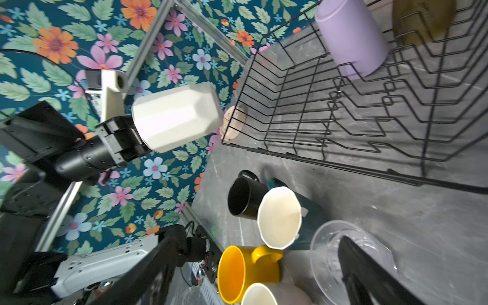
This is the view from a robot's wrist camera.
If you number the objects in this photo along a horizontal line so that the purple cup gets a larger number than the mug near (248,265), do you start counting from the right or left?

left

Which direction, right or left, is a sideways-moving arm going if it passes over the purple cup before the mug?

left

